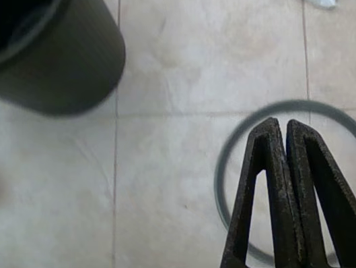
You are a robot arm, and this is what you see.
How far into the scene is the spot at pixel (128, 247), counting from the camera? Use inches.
26.4
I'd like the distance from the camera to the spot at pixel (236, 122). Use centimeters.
68.0
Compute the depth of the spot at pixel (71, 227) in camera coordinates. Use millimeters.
692
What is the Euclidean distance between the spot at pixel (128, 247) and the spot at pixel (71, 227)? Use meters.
0.093
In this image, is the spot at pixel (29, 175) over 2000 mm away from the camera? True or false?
False.
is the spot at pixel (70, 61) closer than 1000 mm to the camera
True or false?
True.
